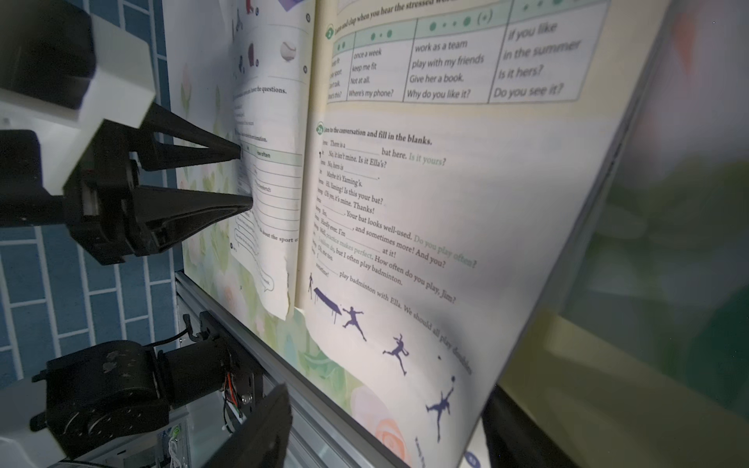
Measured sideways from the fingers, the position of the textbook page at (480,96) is four centimetres to the right.
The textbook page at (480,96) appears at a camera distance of ten centimetres.
